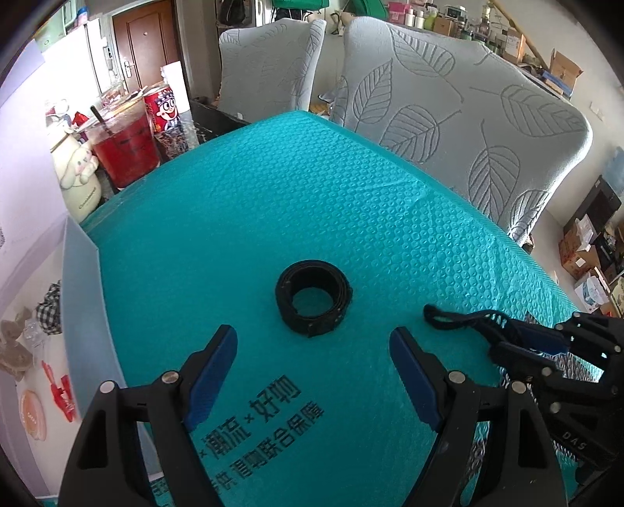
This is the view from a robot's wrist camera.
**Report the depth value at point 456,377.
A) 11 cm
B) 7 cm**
B

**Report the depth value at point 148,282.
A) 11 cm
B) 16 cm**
B

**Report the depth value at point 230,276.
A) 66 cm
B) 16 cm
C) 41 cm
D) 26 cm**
B

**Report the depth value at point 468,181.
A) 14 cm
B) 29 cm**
B

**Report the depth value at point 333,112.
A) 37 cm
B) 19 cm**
A

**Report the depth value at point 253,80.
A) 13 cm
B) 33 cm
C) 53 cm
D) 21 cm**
C

